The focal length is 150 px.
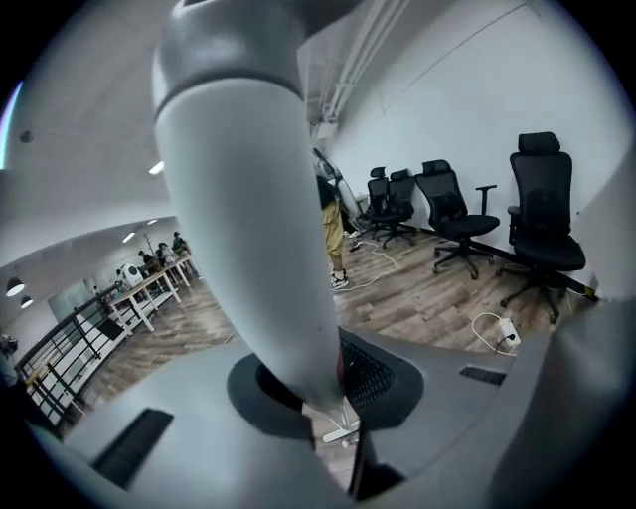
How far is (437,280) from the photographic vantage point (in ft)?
3.743

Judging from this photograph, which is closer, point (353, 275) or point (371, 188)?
point (353, 275)

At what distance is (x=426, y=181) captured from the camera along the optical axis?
1316 mm

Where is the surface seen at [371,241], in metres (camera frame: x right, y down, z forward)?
(0.915, -0.211, 2.606)

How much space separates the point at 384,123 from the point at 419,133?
0.879 meters

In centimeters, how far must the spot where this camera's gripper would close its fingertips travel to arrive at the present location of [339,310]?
122.4

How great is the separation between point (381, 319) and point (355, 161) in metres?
4.066

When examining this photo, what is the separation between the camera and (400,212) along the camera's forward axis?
203.7cm

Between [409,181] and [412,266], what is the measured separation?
4.785ft

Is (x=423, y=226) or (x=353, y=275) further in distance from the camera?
(x=423, y=226)

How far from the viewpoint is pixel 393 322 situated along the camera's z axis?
3.096ft

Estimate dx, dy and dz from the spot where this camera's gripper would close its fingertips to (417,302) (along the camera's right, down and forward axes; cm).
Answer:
(75.5, 33.7, 91.1)

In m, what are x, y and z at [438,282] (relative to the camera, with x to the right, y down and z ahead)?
(1.050, 0.266, 1.114)

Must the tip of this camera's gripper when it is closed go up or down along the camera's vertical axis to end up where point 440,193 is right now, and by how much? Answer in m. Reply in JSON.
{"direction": "up", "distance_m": 0.687}

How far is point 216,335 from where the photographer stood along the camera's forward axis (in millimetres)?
1285

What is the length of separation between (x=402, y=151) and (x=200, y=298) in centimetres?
439.2

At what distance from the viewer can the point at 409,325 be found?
865mm

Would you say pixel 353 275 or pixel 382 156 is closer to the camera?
pixel 353 275

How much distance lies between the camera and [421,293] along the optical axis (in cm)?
108.7

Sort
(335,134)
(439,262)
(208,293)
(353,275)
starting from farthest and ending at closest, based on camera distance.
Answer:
(335,134)
(208,293)
(353,275)
(439,262)

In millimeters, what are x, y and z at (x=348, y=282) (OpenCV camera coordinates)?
(302, 323, 1576)

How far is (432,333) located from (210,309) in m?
2.600

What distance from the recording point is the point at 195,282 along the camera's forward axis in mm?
3442

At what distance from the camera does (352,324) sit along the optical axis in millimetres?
1050

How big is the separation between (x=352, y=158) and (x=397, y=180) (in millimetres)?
2161

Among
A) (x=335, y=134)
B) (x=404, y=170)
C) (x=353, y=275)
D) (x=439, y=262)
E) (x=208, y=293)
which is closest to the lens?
(x=439, y=262)

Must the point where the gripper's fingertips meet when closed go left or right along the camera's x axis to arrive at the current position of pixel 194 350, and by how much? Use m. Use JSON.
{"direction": "left", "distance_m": 1.292}
